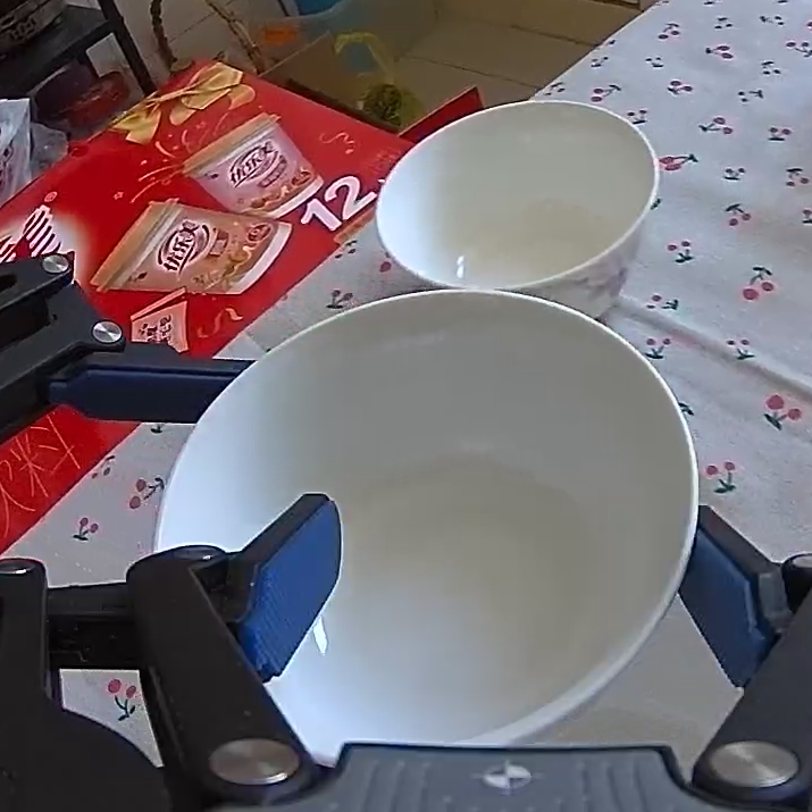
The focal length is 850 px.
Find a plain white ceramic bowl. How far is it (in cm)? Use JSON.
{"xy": [532, 195], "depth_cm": 36.4}
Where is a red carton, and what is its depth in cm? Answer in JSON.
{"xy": [172, 262], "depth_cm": 47.9}
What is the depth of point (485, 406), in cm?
17.3
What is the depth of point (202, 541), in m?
0.153
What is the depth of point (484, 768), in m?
0.056
